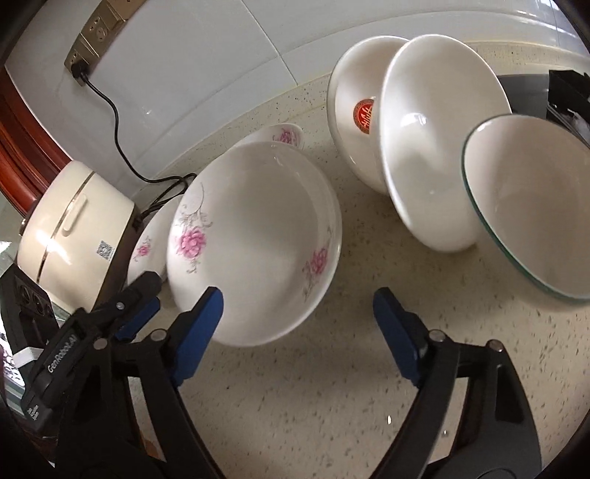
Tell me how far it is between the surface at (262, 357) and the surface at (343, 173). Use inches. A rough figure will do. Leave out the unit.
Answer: 7
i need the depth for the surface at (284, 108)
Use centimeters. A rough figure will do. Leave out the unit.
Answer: 31
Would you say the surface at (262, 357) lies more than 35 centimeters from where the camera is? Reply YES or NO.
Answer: NO
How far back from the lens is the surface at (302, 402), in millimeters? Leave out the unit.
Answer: 128
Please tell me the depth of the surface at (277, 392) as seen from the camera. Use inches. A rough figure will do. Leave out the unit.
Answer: 5
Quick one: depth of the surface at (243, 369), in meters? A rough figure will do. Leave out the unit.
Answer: 0.16
